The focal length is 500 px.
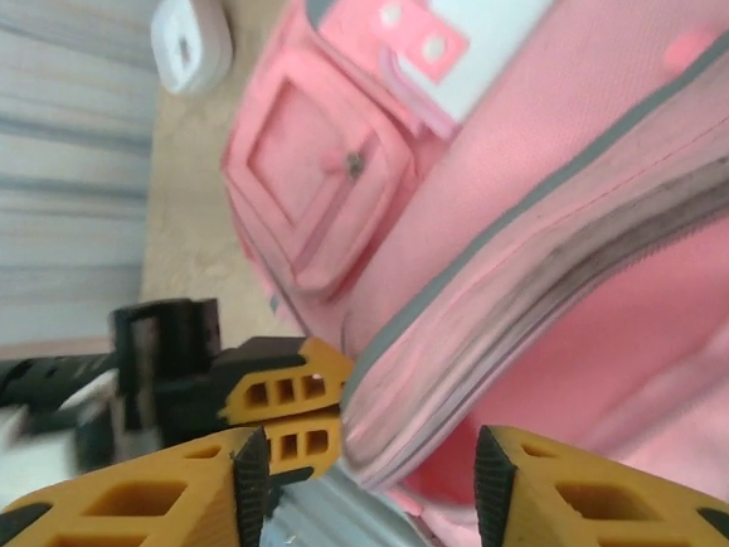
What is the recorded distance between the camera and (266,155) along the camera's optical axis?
32.3 centimetres

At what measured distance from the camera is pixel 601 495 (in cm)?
7.1

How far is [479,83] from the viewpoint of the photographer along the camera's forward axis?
0.228 meters

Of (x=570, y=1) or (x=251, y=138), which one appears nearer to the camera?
(x=570, y=1)

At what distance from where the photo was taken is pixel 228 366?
20.2cm

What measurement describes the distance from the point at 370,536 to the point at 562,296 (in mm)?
331

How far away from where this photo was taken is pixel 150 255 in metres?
0.679

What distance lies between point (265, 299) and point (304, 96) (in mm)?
243

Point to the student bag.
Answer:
(535, 250)

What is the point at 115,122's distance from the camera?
0.669 metres

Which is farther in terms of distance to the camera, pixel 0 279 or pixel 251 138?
pixel 0 279

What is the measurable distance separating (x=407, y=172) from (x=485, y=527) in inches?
7.96

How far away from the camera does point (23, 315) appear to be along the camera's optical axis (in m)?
0.656

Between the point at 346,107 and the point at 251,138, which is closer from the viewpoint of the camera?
the point at 346,107

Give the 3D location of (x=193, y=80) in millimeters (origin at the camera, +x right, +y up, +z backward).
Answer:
(-177, 200, -511)

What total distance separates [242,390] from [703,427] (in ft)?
0.571

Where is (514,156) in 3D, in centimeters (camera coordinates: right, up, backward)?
(6.0, 4.6, -19.6)

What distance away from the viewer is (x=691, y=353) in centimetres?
17.8
